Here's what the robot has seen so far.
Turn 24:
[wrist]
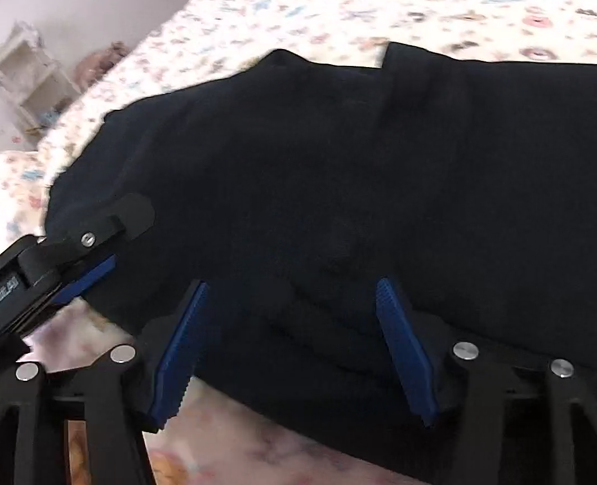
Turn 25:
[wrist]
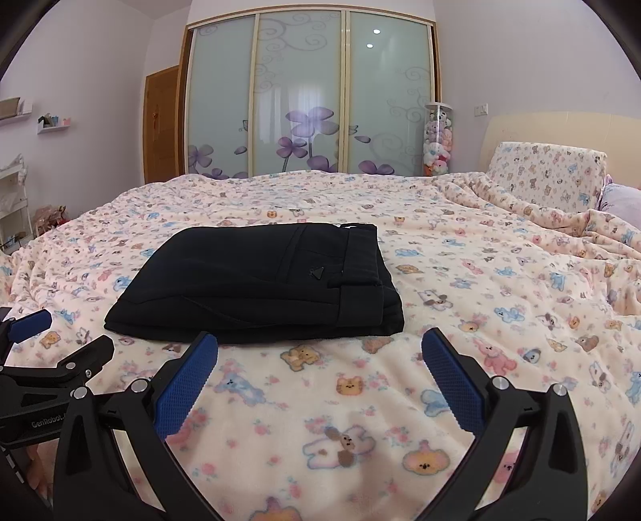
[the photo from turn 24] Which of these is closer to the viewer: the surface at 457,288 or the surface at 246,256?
the surface at 457,288
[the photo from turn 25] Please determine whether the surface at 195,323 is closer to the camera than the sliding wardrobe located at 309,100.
yes
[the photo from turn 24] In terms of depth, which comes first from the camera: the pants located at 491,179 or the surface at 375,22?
the pants located at 491,179
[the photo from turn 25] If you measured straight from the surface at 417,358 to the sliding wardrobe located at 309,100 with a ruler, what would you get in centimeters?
227.4 cm
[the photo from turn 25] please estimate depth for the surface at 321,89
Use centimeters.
182.8 cm
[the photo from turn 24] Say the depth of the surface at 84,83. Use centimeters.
166.8 cm
